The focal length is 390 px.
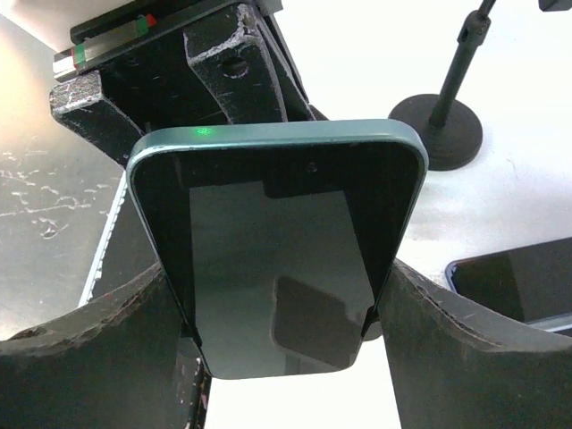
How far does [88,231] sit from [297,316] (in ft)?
1.165

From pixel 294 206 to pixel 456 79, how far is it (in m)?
0.366

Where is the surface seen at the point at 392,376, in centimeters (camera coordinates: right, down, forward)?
(3.5, 5.3, 12.6)

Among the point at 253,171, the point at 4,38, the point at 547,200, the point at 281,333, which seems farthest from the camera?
the point at 4,38

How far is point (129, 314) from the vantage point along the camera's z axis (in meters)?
0.091

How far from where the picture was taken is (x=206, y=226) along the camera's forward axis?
9.9cm

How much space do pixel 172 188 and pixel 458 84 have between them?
0.392m

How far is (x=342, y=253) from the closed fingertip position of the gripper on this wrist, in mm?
42

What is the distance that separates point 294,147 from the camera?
82 mm

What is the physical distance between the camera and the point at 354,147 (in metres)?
0.083

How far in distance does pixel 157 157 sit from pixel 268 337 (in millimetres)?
87

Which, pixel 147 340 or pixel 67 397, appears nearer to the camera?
pixel 67 397

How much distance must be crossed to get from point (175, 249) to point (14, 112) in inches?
21.77

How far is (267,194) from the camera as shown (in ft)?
0.304

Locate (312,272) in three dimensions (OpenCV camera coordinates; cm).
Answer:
(0.8, 1.8, 11.8)

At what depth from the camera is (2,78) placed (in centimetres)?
55.5

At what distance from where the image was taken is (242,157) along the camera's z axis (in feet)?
0.274

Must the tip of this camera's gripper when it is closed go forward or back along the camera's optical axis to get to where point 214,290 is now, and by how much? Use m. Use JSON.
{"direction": "back", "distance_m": 0.029}

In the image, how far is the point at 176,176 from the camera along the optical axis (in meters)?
0.087

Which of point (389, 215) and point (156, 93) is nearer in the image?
point (389, 215)

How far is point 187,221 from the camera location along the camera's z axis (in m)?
0.097

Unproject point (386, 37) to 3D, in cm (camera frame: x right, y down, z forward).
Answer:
(14.8, -26.0, 56.5)

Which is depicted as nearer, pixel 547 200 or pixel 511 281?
pixel 511 281

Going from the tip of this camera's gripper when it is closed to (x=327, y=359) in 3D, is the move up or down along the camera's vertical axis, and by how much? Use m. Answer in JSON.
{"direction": "down", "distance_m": 0.042}

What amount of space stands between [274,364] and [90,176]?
0.386 meters

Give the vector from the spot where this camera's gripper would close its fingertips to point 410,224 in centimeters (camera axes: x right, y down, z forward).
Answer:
(13.2, -0.7, 25.6)

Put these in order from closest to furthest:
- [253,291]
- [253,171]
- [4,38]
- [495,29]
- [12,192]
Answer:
[253,171] → [253,291] → [12,192] → [495,29] → [4,38]
